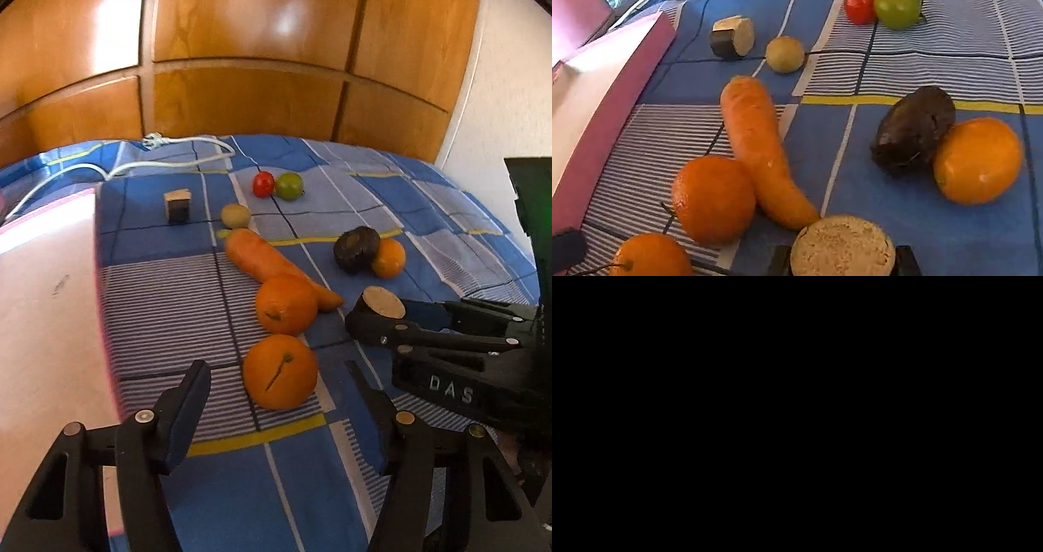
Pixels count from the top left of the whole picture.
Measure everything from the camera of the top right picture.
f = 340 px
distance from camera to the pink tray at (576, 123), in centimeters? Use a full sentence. The pink tray at (576, 123) appears at a camera distance of 24.2 cm.
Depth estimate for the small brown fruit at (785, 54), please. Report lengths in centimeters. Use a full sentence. In this image, the depth of the small brown fruit at (785, 54) is roughly 20.8 cm.
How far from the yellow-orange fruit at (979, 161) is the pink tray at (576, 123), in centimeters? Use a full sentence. The 3D distance between the pink tray at (576, 123) and the yellow-orange fruit at (979, 161) comes to 32.6 cm.
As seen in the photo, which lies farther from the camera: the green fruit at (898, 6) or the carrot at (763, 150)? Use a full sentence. Comparing the green fruit at (898, 6) with the carrot at (763, 150), the object at greater depth is the green fruit.
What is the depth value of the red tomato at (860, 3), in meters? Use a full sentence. The distance from the camera to the red tomato at (860, 3) is 0.222 m.
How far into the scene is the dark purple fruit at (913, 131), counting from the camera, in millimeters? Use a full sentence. From the lens, the dark purple fruit at (913, 131) is about 130 mm away.
